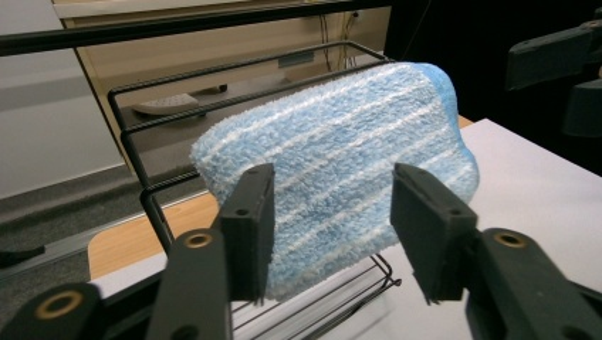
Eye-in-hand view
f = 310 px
Input: Of the towel @ [341, 170] and the spot at [119, 261], which sits deeper in the scene?
Output: The spot at [119, 261] is further.
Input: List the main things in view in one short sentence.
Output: There is a blue and white striped cloth, a black wire rack, a table with a white surface, and black gripper fingers.
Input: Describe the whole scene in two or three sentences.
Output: A light blue cloth with white stripes hangs over a black wire rack on a table with a white surface and a wooden edge. Black gripper fingers reach in from the bottom of the view, on either side of the cloth. Behind the table are a grey carpeted floor and pale furniture, with a dark area at the upper right.
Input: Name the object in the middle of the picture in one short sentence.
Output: It is a fluffy light blue cloth with white stripes.
